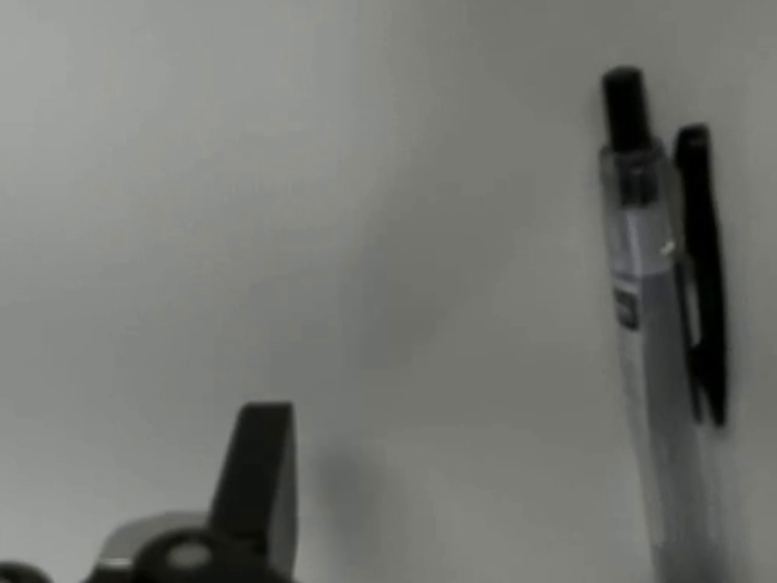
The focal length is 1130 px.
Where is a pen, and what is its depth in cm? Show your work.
Pixel: (657, 266)
Endpoints: (624, 382), (726, 371)
Size in the image = √((726 − 624)² + (382 − 371)²) = 103 px
True size ≈ 1.5 cm
Distance from the camera = focal length × true size / size in the image = 1130 × 1.5 / 103 = 16.5 cm
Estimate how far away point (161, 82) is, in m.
0.161
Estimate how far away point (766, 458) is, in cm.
18.3
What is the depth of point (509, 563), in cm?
19.6
